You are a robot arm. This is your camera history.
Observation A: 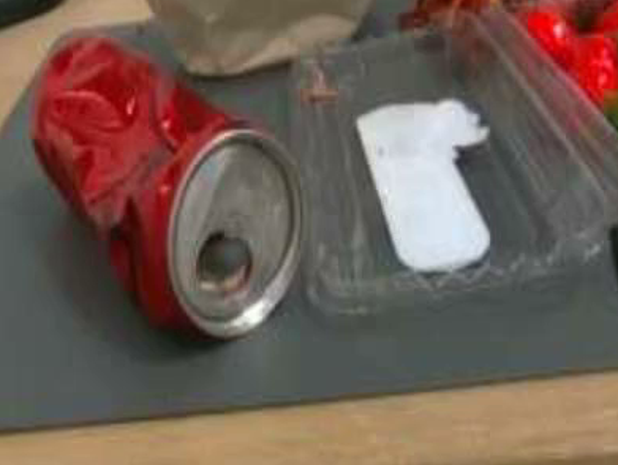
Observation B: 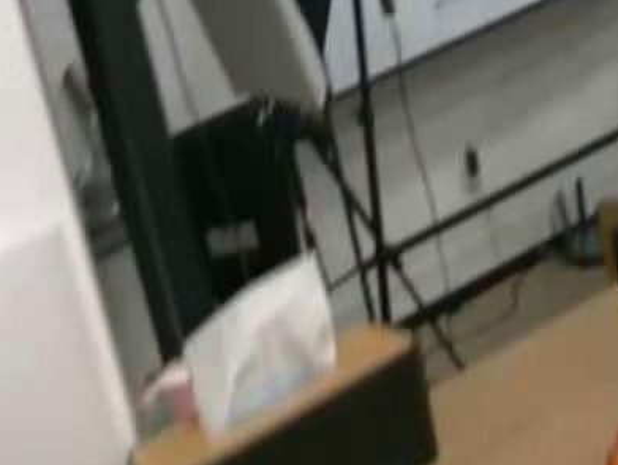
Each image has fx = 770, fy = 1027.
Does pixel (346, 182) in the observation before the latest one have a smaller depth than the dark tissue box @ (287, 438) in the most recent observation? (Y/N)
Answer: Y.
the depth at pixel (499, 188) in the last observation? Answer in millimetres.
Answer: 3081 mm.
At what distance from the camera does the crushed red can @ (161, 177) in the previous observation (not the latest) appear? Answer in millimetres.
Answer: 245 mm.
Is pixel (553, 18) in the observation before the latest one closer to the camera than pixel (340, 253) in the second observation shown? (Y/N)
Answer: Y.
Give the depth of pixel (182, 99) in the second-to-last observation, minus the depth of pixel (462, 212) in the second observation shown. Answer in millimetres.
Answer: -2749 mm.
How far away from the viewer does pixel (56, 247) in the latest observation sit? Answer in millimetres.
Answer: 576 mm.
